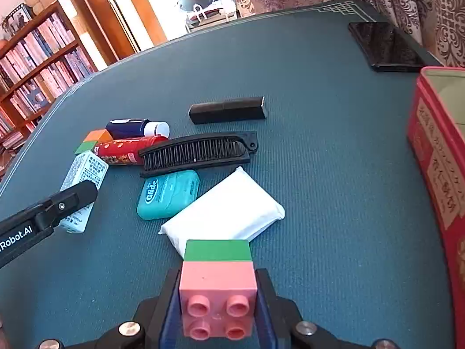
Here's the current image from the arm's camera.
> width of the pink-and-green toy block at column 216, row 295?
The pink-and-green toy block at column 216, row 295: about 3.0 cm.
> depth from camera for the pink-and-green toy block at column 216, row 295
About 10.1 cm from the camera.
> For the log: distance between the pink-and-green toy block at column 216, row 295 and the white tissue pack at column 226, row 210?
I get 8.7 cm.
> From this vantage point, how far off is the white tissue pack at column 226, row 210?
Close to 18.2 cm.
